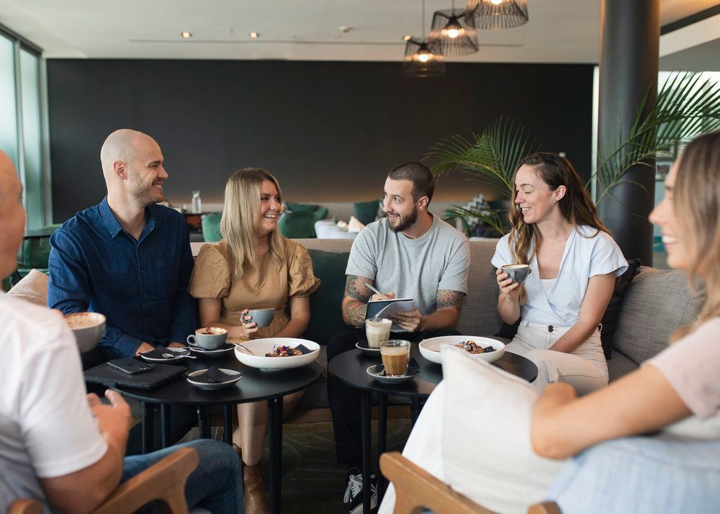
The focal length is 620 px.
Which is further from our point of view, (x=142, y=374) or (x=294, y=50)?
(x=294, y=50)

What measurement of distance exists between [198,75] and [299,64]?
58.2 inches

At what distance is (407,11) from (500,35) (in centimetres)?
153

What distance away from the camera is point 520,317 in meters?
2.73

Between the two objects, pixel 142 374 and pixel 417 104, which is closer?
pixel 142 374

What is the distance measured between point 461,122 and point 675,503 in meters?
9.00

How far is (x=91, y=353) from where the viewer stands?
2338 millimetres

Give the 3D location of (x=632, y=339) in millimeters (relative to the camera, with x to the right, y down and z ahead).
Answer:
(1246, 377, 2842)

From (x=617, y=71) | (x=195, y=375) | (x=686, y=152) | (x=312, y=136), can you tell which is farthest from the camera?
(x=312, y=136)

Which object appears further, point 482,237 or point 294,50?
point 294,50

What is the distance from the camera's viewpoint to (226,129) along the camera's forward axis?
9.13 m

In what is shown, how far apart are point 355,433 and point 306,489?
347 mm

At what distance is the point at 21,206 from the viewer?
1.16 m

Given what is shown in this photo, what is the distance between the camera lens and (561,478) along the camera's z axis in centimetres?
100

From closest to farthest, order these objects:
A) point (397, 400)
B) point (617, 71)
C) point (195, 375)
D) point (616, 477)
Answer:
point (616, 477)
point (195, 375)
point (397, 400)
point (617, 71)

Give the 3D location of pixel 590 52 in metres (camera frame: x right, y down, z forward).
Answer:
(3.27, -2.90, 8.80)

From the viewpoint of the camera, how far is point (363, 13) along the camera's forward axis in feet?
22.7

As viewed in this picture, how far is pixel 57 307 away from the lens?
7.75 ft

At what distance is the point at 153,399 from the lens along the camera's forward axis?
1654 millimetres

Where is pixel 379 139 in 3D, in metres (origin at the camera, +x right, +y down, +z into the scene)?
(0.29, -1.78, 9.41)

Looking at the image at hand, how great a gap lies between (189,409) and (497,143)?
101 inches

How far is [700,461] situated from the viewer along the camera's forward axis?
87 centimetres

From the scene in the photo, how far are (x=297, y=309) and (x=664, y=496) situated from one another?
207cm
